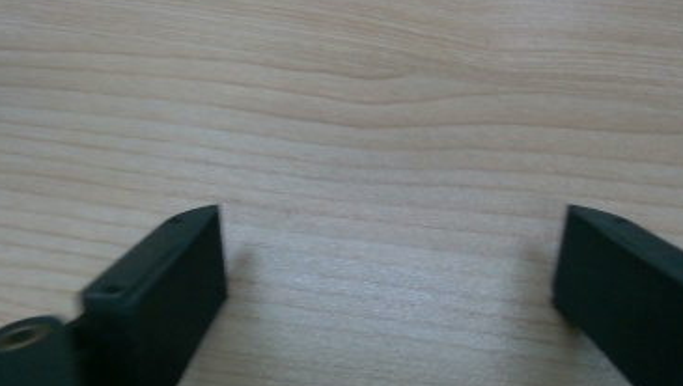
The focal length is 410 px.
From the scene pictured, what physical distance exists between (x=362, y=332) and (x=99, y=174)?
0.293ft

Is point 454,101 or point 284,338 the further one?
point 454,101

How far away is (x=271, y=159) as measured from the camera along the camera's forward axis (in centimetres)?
12.2

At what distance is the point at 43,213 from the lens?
118 mm

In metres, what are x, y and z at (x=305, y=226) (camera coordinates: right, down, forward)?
(-0.010, 0.009, 0.113)

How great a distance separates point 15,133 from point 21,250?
1.58 inches

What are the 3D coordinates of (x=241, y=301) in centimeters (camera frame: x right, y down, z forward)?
(-2.6, 2.8, 10.5)

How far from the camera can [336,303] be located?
0.341 ft

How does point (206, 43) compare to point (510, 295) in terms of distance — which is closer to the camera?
point (510, 295)

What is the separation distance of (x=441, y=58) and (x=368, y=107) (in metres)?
0.032

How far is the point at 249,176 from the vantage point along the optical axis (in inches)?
4.72

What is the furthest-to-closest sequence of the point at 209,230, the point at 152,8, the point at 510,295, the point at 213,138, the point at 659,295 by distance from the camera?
the point at 152,8, the point at 213,138, the point at 510,295, the point at 209,230, the point at 659,295

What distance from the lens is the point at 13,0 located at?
152mm

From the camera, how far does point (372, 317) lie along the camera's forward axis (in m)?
0.102

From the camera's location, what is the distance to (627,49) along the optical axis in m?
0.135

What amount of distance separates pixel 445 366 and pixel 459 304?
16 millimetres

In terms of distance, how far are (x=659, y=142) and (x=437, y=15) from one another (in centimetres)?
8.2

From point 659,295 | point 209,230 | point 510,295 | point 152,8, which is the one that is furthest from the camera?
point 152,8

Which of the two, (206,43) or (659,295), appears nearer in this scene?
(659,295)

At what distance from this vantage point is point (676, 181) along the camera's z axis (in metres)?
0.114

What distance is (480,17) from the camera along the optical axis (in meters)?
0.142

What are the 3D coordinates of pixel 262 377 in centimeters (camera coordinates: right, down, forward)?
(-1.9, 4.5, 9.8)

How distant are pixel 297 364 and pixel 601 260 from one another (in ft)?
0.231
